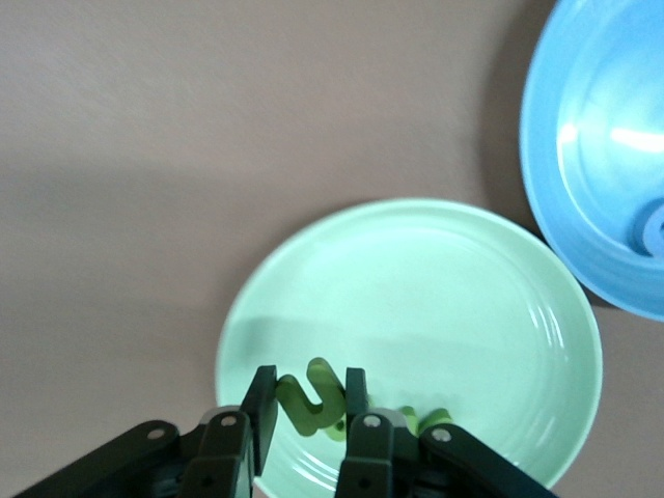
Input: Quick one: depth of the green letter near (329, 390)? (Unit: mm)
Output: 145 mm
Input: In this picture, how far from the camera is the surface at (558, 147)? (Unit: mm)
Output: 196 mm
Input: What's the depth of the surface at (330, 443) in this frame? (Unit: mm)
Output: 237 mm
Input: Next, the distance between the surface at (30, 84) and the green letter near (329, 390). (Unit: mm)
Output: 212 mm
Input: Give me the depth of the surface at (560, 148). (Unit: mm)
Output: 197 mm
Input: Based on this photo, what's the distance between the surface at (379, 108) and the surface at (308, 263)? (Unit: mm)
Output: 87 mm
Input: Find the distance between the surface at (330, 443) and the surface at (558, 147). (Unit: mm)
Output: 203 mm
Input: Along the viewing direction, how far away is the surface at (30, 84)? (Unit: mm)
Output: 203 mm
